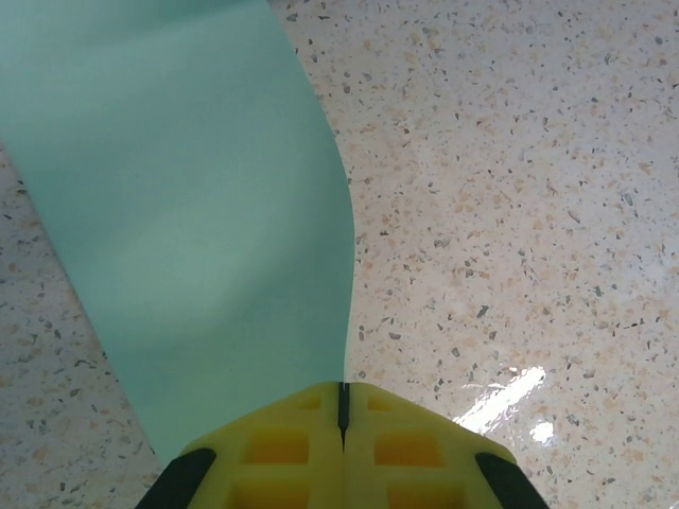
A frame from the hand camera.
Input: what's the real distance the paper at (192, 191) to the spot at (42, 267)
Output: About 52mm
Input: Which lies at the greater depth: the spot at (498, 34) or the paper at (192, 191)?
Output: The spot at (498, 34)
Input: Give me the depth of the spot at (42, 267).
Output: About 129mm
